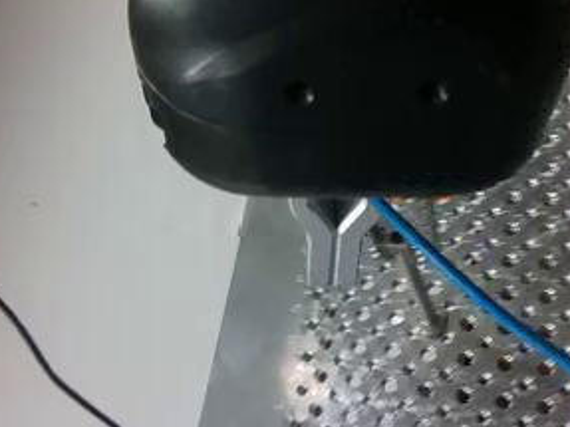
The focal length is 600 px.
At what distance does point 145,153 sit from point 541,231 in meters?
0.295

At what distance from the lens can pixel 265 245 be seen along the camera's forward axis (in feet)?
1.321

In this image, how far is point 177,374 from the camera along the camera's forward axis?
386 millimetres

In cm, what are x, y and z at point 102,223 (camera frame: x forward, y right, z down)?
(46.3, -14.0, 0.8)

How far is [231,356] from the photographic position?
37.7 cm

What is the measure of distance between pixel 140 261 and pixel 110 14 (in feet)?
0.827

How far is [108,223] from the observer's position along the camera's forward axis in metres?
0.461

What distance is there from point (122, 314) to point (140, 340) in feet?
0.086

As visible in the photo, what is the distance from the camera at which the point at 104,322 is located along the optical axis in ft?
1.387

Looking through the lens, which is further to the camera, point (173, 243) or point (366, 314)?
point (173, 243)

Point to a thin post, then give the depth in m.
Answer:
(422, 292), 0.351 m

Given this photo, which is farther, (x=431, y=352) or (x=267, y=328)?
(x=267, y=328)

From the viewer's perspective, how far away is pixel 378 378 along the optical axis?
0.342 m

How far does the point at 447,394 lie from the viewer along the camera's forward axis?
0.326 m

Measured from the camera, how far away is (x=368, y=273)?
1.212 feet

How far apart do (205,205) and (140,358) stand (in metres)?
0.116

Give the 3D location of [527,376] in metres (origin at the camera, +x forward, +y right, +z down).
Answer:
(0.317, 0.128, 0.086)

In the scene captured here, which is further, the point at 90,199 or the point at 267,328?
the point at 90,199

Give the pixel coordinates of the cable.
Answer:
(505, 320)
